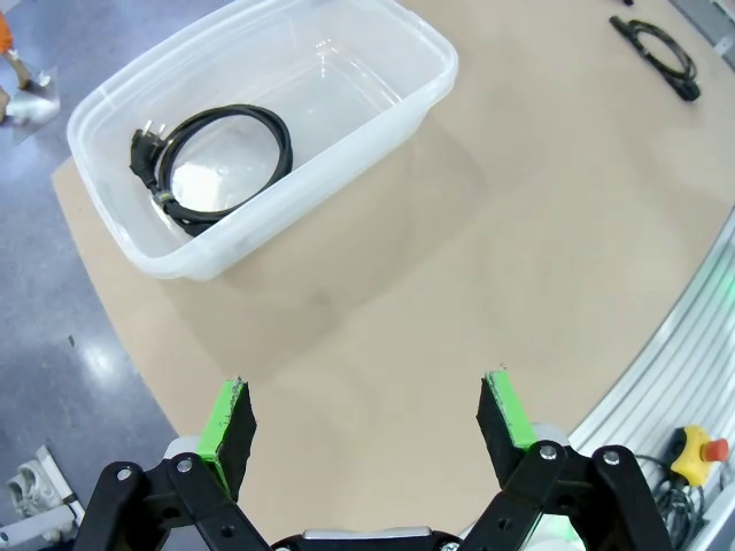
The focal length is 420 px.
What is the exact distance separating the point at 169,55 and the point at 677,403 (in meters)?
0.854

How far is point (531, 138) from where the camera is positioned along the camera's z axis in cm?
45.1

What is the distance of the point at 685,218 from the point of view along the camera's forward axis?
0.449 m

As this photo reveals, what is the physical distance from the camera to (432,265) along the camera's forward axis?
40.5 cm

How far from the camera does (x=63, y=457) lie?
1.095 m

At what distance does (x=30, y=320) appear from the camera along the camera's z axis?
3.942ft

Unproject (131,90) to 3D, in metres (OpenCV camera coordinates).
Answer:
(-0.227, -0.186, 0.327)

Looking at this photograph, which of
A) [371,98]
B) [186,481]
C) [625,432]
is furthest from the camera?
[625,432]

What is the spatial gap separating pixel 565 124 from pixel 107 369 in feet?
4.667

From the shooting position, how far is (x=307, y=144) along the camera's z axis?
41.8cm

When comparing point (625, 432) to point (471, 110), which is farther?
point (625, 432)

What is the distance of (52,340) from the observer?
1.193 m

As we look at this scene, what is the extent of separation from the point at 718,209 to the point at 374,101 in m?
0.534

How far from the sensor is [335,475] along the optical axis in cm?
35.2

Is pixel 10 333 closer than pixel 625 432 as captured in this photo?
No

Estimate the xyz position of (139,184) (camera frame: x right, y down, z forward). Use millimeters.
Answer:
(-236, -102, 381)

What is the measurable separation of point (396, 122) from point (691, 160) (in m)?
0.499

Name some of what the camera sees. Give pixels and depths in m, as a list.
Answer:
- bin (105, 150): 0.341 m
